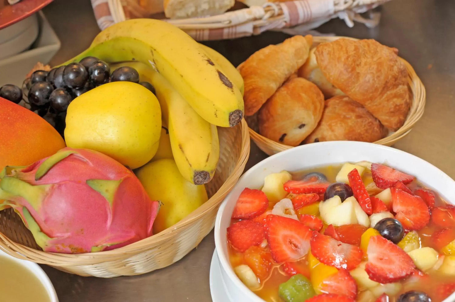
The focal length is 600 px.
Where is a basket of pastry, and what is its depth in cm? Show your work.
Pixel: (329, 92)
Edge pixels: (244, 94), (424, 91)
Span in pixels = sqrt((424 - 244)^2 + (94 - 91)^2) = 180 px
Physical span ≈ 17.5 cm
Depth = focal length * physical span / span in pixels = 600 * 17.5 / 180 = 58.3 cm
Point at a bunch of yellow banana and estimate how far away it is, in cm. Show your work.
Pixel: (178, 88)
Edge pixels: (128, 20), (219, 155)
Span in pixels = sqrt((219 - 128)^2 + (155 - 20)^2) = 163 px
Physical span ≈ 13.5 cm
Depth = focal length * physical span / span in pixels = 600 * 13.5 / 163 = 49.7 cm
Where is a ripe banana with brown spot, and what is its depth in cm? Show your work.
Pixel: (173, 65)
Edge pixels: (109, 27), (243, 107)
Span in pixels = sqrt((243 - 109)^2 + (107 - 27)^2) = 156 px
Physical span ≈ 13.0 cm
Depth = focal length * physical span / span in pixels = 600 * 13.0 / 156 = 50.0 cm
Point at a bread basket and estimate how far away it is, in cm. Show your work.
Pixel: (384, 141)
Edge pixels: (250, 137), (425, 95)
Span in pixels = sqrt((425 - 250)^2 + (137 - 95)^2) = 180 px
Physical span ≈ 17.3 cm
Depth = focal length * physical span / span in pixels = 600 * 17.3 / 180 = 57.7 cm
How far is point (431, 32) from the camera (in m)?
0.780
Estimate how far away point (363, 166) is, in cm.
51.8
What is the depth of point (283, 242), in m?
0.456
